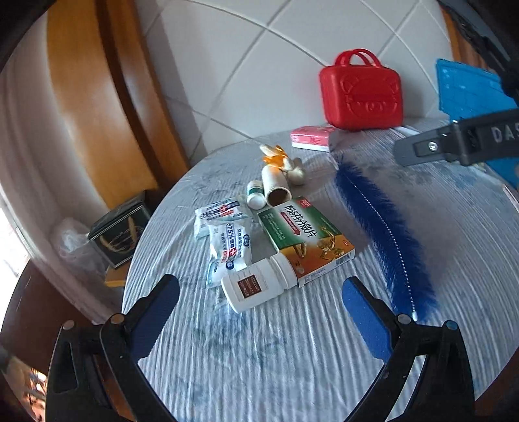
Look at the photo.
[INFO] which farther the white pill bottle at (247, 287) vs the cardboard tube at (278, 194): the cardboard tube
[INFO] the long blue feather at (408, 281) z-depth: 0.196 m
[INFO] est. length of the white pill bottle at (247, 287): 0.091 m
